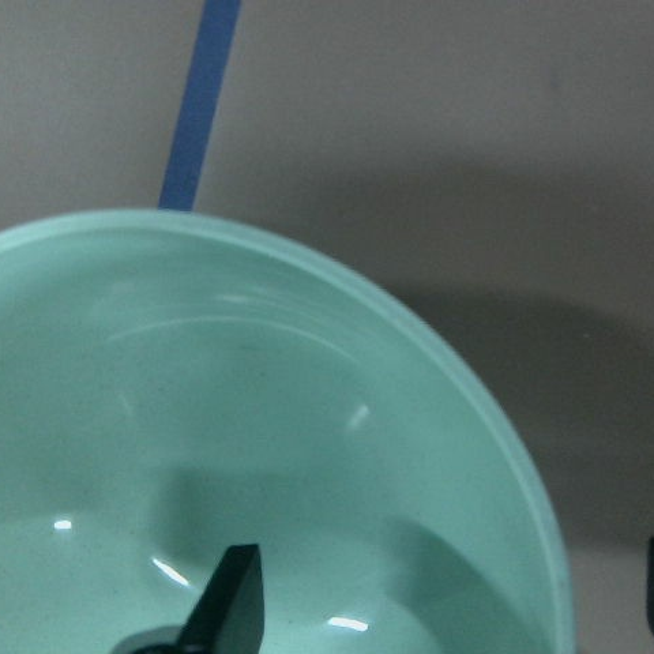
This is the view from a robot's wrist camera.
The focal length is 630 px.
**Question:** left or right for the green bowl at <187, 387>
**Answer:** left

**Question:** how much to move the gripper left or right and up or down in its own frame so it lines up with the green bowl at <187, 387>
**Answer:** 6.9 centimetres to the left; 4.1 centimetres up

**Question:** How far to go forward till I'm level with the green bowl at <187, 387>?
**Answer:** roughly 1.0 centimetres

